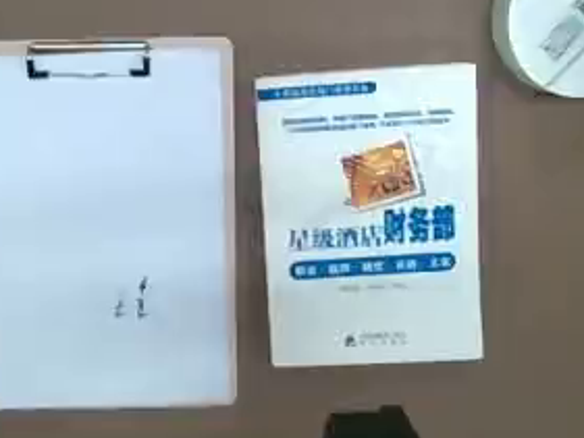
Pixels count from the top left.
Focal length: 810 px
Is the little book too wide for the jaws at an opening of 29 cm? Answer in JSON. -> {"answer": false}
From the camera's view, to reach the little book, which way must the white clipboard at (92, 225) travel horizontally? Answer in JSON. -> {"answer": "right"}
